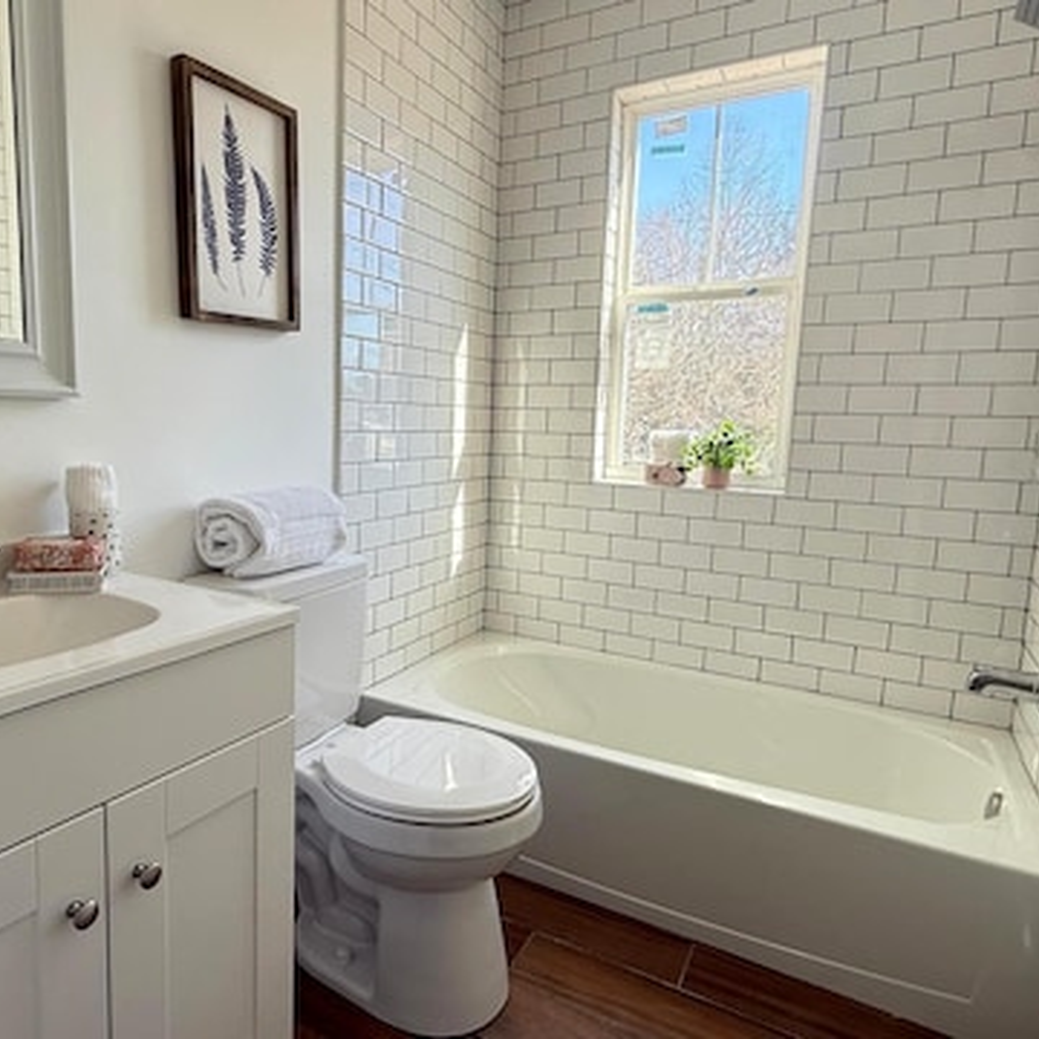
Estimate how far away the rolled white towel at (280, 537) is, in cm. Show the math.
Opposite edges: (194, 543), (347, 521)
True size ~ 32.7 cm
Apparent size = sqrt((347 - 194)**2 + (543 - 521)**2) = 155 px
Focal length ~ 780 px
Distance from the camera = focal length * true size / apparent size = 780 * 32.7 / 155 = 164.6 cm
